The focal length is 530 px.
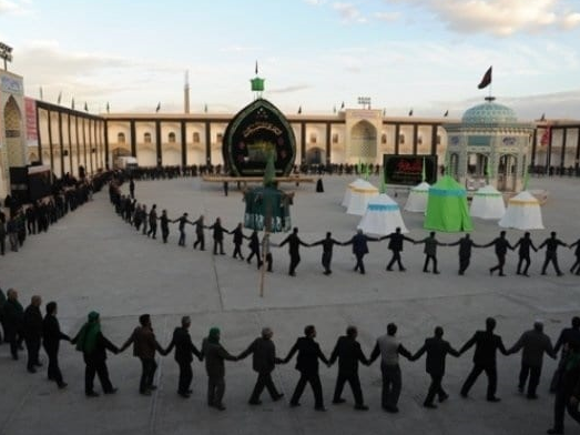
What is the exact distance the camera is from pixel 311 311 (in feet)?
35.2

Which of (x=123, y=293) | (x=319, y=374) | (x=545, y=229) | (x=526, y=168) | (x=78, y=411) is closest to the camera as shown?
(x=78, y=411)

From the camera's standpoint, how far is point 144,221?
1924 centimetres

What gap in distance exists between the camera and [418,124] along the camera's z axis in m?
59.8

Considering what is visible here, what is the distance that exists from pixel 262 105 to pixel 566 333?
1223 inches

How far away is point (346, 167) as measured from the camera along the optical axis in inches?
2136

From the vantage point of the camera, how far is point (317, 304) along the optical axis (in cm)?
1114

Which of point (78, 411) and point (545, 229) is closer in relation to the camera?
point (78, 411)

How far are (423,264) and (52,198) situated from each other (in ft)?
58.7

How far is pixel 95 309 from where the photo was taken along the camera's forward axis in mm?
10692

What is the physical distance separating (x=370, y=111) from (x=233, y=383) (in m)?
52.1

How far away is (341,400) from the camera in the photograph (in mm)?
6965

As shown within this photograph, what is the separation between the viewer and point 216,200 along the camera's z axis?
31128 millimetres

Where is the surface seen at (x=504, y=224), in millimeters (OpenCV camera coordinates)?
(8894, 301, 22059)

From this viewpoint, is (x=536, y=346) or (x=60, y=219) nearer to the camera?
(x=536, y=346)

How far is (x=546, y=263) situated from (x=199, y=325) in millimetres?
9336

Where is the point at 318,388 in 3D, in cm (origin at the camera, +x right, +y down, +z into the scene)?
(37, 220, 674)

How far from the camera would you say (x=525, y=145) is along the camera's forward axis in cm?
3154

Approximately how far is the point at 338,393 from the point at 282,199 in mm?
6876

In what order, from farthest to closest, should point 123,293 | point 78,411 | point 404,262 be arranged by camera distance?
point 404,262, point 123,293, point 78,411

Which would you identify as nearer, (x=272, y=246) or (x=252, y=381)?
(x=252, y=381)

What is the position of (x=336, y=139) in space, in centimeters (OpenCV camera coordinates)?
(509, -856, 5789)

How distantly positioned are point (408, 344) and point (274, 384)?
2.76 m
